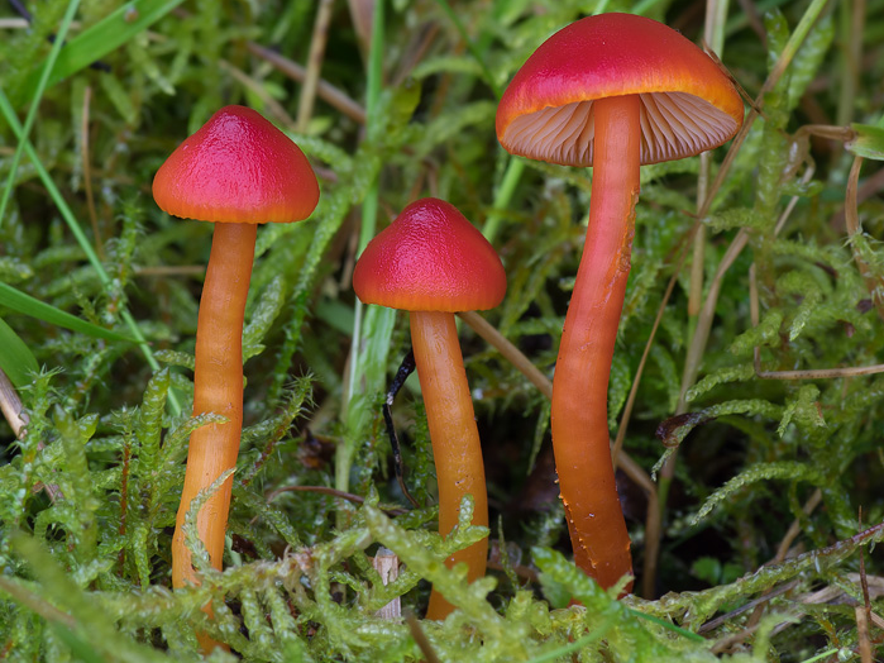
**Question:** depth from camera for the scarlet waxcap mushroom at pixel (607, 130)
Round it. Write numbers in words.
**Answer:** Five inches.

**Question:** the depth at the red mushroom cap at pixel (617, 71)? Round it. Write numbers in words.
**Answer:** Four inches.

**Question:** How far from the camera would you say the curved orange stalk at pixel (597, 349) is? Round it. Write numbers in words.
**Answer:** Five inches.

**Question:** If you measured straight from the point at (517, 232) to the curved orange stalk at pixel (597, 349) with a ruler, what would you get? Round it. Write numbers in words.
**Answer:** Two inches.

